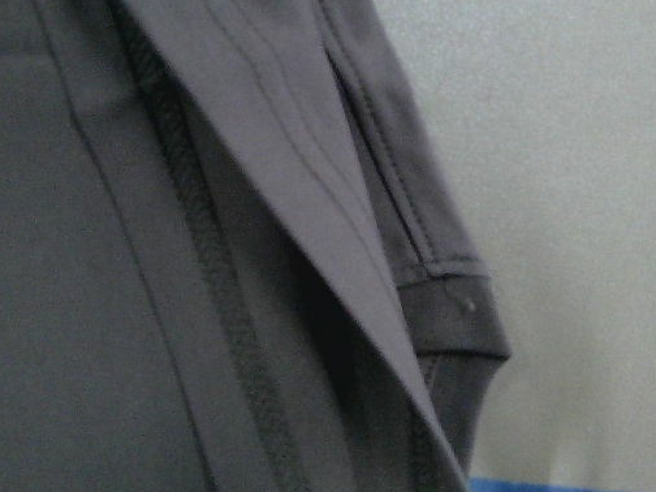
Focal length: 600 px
Estimate the distance from the camera to point <80, 391>.
A. 0.28m
B. 0.14m
=> B
At what distance from the camera does point <102, 86> appear?
A. 0.13m
B. 0.23m
=> A
What depth would a depth sensor at the camera report for point <471, 21>?
A. 0.15m
B. 0.22m
C. 0.34m
D. 0.52m
=> A
What distance separates point <612, 116> from the camera?
A. 0.23m
B. 0.15m
=> B
Point <17, 486> and point <471, 21>: distance?
A. 0.08m
B. 0.04m
C. 0.15m
=> C
What's the camera's distance to point <423, 452>?
A. 0.44m
B. 0.14m
C. 0.25m
D. 0.08m
=> B
Estimate how far from the lens point <17, 486> is.
A. 0.14m
B. 0.08m
=> A
